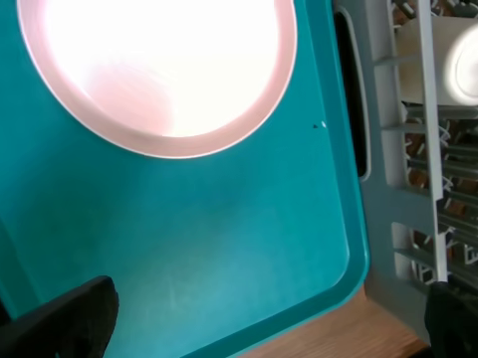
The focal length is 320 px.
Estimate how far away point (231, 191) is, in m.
0.288
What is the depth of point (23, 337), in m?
0.061
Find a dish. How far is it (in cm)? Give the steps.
Location: (157, 70)
Endpoints: (43, 79), (289, 79)
Apparent span = 289 - 43 = 246 px
Physical span ≈ 17.2 cm
Depth = focal length * physical span / apparent span = 320 * 17.2 / 246 = 22.4 cm
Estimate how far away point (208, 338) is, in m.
0.308
